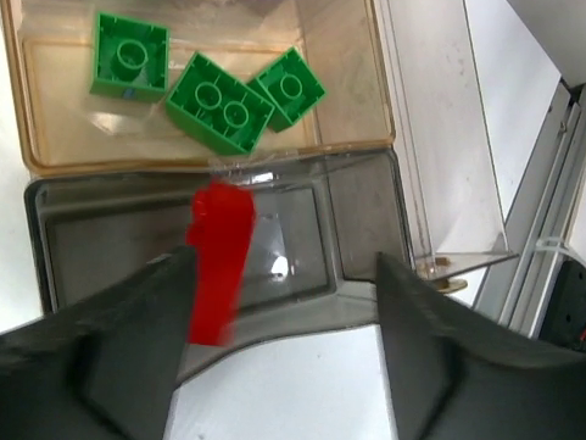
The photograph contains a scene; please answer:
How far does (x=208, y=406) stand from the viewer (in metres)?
0.243

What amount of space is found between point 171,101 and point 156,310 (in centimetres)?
13.1

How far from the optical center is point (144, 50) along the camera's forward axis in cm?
21.4

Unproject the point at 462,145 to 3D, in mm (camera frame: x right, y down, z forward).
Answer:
(103, -45, 288)

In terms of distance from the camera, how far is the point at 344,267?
0.928 feet

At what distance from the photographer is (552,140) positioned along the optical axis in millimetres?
439

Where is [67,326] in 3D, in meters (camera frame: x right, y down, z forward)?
(-0.040, 0.019, 0.086)

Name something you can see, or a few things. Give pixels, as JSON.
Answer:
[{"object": "smoky clear organizer", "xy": [363, 216]}, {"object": "red brick", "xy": [219, 257]}]

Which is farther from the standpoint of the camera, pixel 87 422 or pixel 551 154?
pixel 551 154

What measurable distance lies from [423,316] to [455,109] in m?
0.229

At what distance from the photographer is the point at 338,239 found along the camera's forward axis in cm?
28.1

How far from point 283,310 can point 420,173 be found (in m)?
0.133

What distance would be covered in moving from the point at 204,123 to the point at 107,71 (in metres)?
0.047

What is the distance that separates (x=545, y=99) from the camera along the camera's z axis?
0.414 meters

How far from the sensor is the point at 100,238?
0.729 ft

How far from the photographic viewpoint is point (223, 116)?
231 millimetres

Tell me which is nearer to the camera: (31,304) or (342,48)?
(31,304)

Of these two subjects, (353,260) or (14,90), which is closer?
(14,90)
